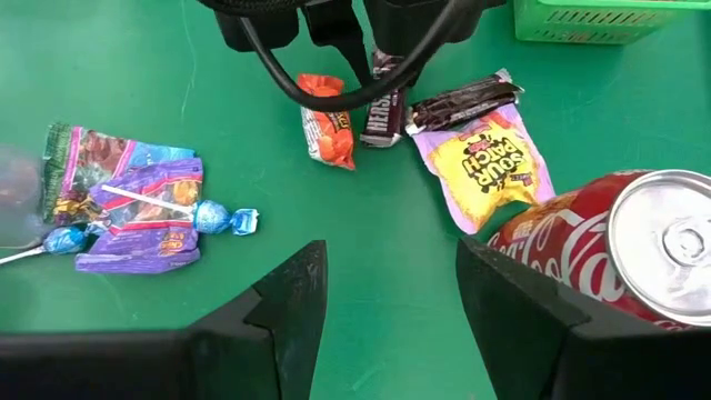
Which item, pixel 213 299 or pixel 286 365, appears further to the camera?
pixel 213 299

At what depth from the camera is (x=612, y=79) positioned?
0.883 ft

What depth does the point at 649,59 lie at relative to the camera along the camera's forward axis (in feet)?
0.89

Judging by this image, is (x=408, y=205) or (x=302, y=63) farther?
(x=302, y=63)

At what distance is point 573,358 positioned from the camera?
0.06m

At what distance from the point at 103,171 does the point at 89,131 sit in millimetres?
32

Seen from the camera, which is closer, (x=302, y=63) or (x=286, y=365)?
(x=286, y=365)

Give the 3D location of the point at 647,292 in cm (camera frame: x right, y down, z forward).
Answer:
(9.9, 3.1, 12.0)

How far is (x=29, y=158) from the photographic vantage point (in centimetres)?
21.7

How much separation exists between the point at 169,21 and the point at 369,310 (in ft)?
0.91

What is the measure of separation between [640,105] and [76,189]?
1.323ft

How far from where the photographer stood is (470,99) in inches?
10.02

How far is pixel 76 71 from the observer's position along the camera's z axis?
282 mm

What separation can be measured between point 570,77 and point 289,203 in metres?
0.23

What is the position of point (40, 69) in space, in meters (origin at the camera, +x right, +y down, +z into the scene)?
(-0.248, -0.103, 0.283)

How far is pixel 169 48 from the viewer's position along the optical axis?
285mm

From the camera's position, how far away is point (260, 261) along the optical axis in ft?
0.81

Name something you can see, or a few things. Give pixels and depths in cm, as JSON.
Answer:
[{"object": "red-and-silver can", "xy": [633, 245], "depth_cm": 12.3}]
